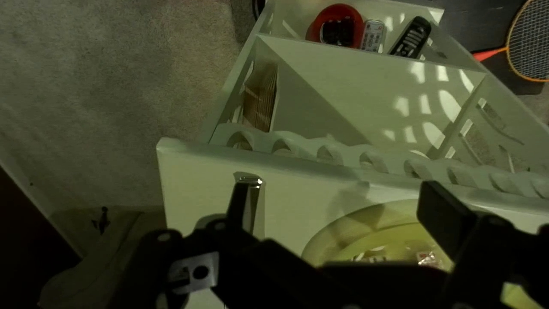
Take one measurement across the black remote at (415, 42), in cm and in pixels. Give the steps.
Actual size ≈ 5.6 cm
Edges: (403, 33), (422, 47)
Size in the image = √((422 − 403)² + (47 − 33)²) = 24 px
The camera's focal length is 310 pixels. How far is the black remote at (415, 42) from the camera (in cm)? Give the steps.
Distance from the camera = focal length × actual size ÷ size in the image = 310 × 5.6 ÷ 24 = 72.3 cm
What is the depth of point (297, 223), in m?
0.260
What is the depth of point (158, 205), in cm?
196.2
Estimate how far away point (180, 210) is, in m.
0.261
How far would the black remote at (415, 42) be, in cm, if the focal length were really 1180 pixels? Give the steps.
Distance from the camera = focal length × actual size ÷ size in the image = 1180 × 5.6 ÷ 24 = 275.3 cm
